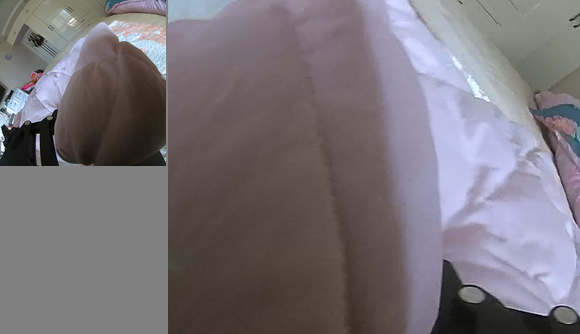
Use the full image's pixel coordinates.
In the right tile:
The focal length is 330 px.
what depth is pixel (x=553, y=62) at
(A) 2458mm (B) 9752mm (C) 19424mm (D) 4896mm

(A)

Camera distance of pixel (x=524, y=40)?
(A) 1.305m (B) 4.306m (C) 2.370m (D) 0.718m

(C)

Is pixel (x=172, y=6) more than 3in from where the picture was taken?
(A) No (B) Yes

(B)

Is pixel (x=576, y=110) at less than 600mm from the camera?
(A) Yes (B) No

(B)

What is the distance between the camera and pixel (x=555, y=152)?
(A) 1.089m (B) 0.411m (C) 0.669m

(A)

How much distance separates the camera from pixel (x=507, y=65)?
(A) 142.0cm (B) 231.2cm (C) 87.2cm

(A)

